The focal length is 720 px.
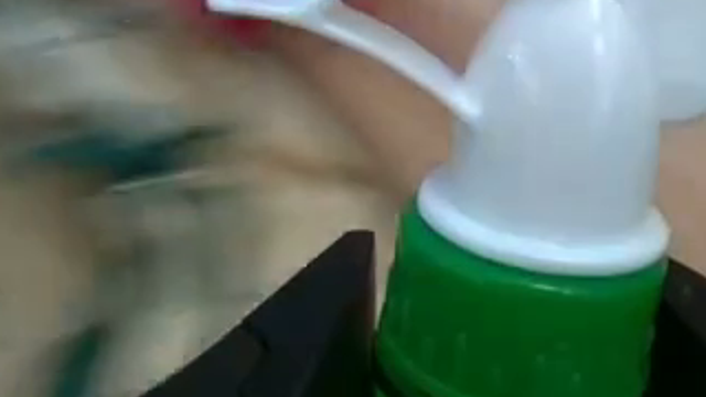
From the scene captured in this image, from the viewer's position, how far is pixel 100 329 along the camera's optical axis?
0.305 metres

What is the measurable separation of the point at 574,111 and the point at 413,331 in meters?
0.029

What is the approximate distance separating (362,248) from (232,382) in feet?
0.126

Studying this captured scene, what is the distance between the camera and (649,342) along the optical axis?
2.98 inches

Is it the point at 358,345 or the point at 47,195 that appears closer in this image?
the point at 358,345

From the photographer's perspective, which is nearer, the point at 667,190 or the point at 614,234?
the point at 614,234

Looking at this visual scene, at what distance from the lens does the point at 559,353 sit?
0.070 m

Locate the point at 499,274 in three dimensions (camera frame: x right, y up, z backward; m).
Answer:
(0.015, -0.008, -0.071)

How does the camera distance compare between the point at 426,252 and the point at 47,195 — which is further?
the point at 47,195

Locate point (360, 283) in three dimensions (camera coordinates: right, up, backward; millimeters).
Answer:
(1, -10, -87)

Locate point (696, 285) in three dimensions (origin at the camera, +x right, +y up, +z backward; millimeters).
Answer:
(41, -10, -82)

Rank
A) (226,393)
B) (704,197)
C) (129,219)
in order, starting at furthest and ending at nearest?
(129,219) → (704,197) → (226,393)

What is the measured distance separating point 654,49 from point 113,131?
0.291 metres

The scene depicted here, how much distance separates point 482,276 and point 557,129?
17 mm

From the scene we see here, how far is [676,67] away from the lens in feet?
0.235

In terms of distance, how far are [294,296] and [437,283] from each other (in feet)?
0.059

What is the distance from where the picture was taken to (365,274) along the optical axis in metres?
0.090

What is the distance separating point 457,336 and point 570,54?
0.101ft

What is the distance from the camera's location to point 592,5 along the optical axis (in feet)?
0.226

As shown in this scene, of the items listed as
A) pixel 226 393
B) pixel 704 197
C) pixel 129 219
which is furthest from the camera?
pixel 129 219

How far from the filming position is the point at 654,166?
74 mm

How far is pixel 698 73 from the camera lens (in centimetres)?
7.2

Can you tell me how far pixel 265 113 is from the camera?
32.7cm
